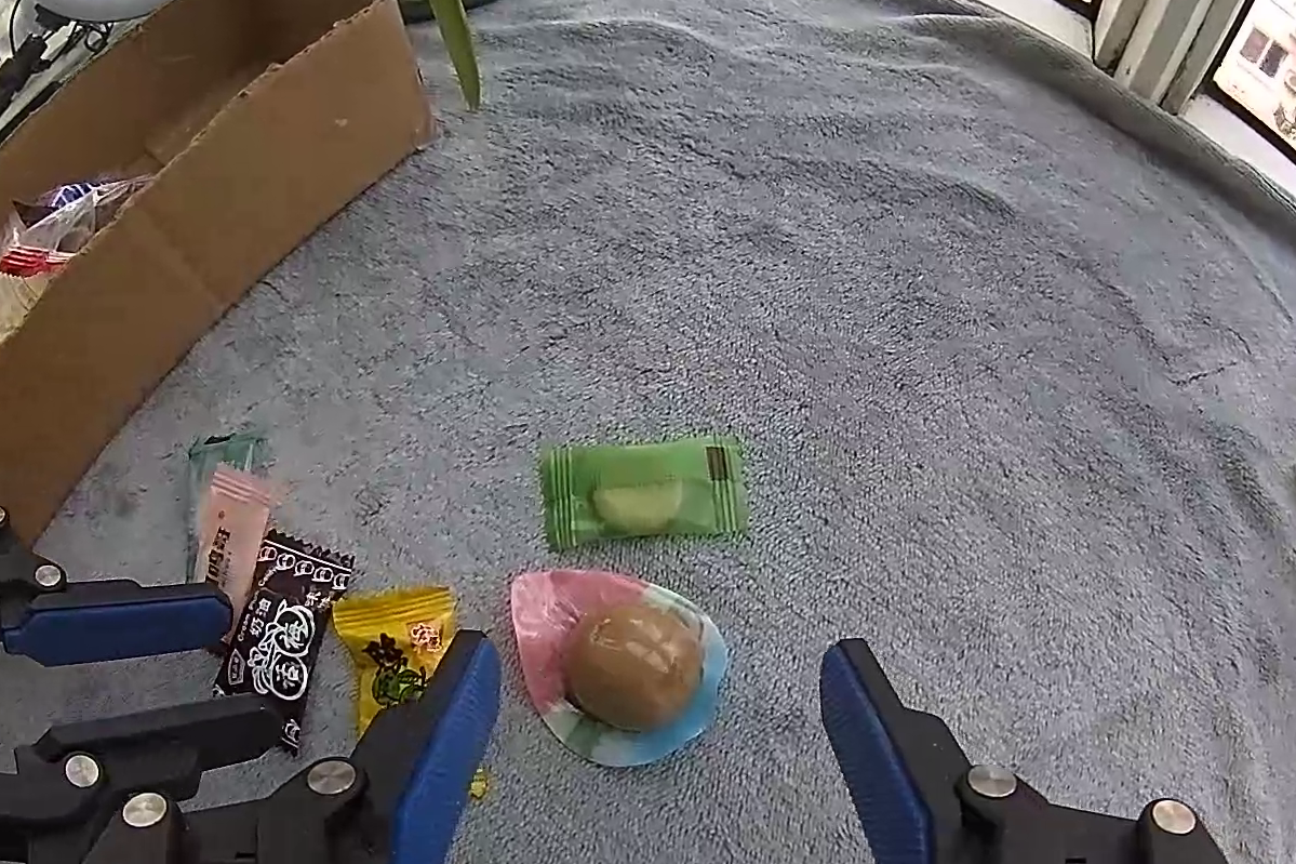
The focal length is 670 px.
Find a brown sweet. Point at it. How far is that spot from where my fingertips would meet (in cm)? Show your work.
Where the fingertips would meet: pixel (659, 661), depth ≈ 12.9 cm
Brown sweet: pixel (635, 662), depth ≈ 12.7 cm
Ahead = object depth - fingertip depth = 12.7 - 12.9 = -0.2 cm
Right of the fingertips ≈ -0.5 cm
Down from the fingertips ≈ -0.1 cm
Distance = sqrt(ahead^2 + right^2 + down^2) = sqrt((-0.2)^2 + (-0.5)^2 + (-0.1)^2) = 0.5 cm
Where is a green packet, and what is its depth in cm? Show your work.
Position in the image: (682, 486)
Edge pixels: (543, 499), (743, 482)
Size in the image = sqrt((743 - 543)^2 + (499 - 482)^2) = 201 px
True size ≈ 4.7 cm
Distance from the camera = focal length * true size / size in the image = 670 * 4.7 / 201 = 15.7 cm
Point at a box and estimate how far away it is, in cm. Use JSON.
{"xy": [268, 95], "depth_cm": 14.0}
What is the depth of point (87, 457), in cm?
15.9
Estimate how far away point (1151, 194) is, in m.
0.199
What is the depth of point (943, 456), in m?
0.158
